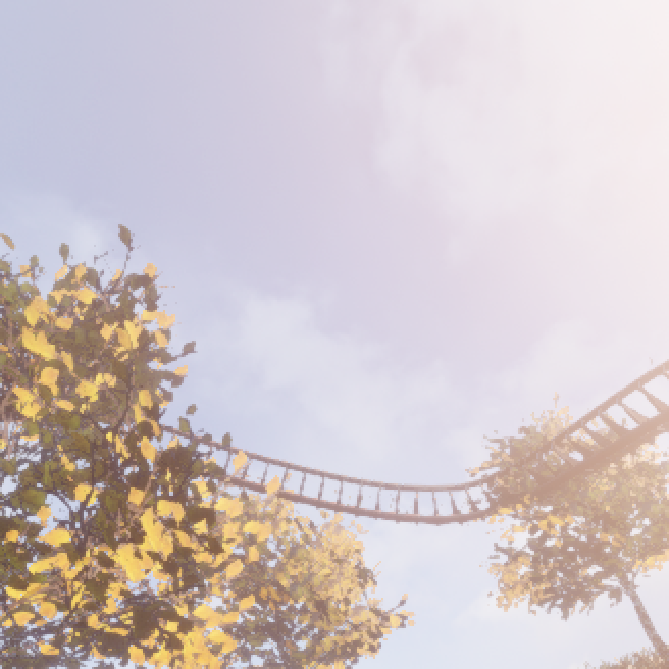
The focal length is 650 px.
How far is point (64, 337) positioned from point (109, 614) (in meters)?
8.10

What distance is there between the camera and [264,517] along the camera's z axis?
29.5m

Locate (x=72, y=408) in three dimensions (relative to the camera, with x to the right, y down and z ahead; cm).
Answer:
(-790, 245, 1934)

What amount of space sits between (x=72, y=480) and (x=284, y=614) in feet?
47.4

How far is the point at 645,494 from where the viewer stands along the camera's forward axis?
25.1 metres

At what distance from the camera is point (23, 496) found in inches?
549

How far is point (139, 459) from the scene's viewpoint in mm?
15160

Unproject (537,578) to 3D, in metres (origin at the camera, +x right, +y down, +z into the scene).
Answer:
(8.23, 10.13, 25.36)

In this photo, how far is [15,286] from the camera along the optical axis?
62.8ft

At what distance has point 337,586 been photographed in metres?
26.8

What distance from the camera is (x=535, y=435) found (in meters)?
30.2

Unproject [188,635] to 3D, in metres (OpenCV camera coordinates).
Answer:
(-4.68, 9.75, 19.43)

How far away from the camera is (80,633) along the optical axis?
16.1 m

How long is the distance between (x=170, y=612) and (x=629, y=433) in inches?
630

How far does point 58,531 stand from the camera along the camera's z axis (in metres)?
14.4
